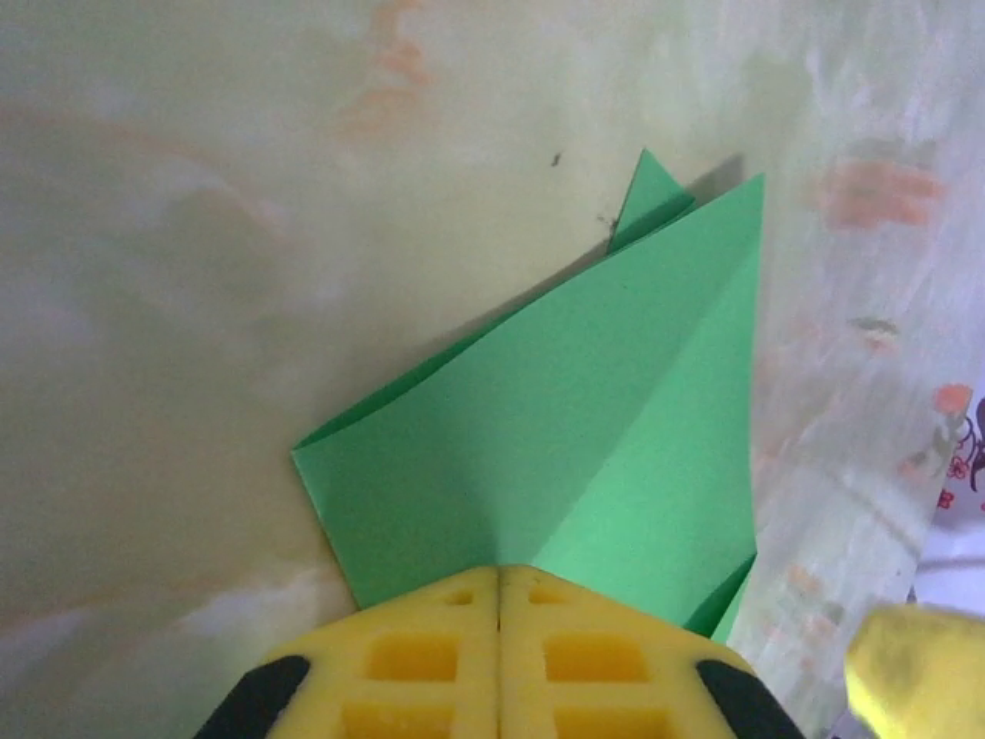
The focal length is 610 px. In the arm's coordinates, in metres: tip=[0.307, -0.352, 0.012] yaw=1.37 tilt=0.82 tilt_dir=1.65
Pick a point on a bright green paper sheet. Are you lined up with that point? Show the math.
Bright green paper sheet: pixel (570, 442)
Going straight down, the gripper lands at: (499, 558)
Offset right in the image ≈ 0.013 m
Offset up in the image ≈ 0.017 m
Image right, in the arm's axes = (cos(yaw), sin(yaw)) = (cos(1.37), sin(1.37)) = (0.199, 0.980)
Image up, in the arm's axes = (-sin(yaw), cos(yaw)) = (-0.980, 0.199)
Move = offset right × image right + offset up × image up = 0.013 × (0.199, 0.980) + 0.017 × (-0.980, 0.199) = (-0.014, 0.016) m
Target = tip + move = (0.307, -0.352) + (-0.014, 0.016) = (0.293, -0.336) m
Distance to move = √((-0.014)² + 0.016²) = 0.021 m
Lined up (within 0.02 m)? 0.021 ≥ 0.02, so no
